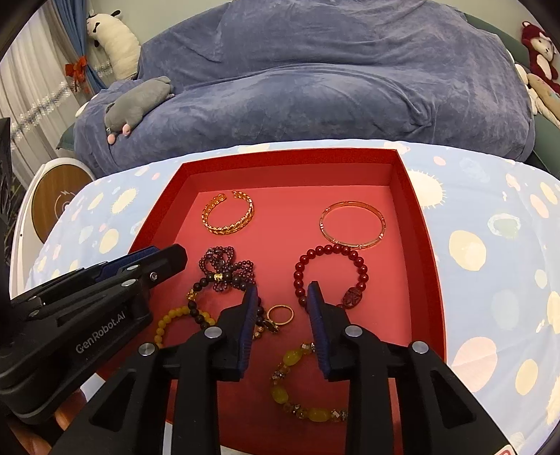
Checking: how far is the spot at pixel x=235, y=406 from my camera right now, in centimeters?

12.0 centimeters

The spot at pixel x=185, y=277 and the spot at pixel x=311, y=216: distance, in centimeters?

13.8 centimeters

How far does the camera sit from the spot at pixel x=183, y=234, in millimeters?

236 millimeters

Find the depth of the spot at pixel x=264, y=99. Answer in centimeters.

65.4 centimeters

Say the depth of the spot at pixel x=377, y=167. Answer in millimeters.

208 millimeters

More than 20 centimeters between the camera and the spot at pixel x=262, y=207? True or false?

true

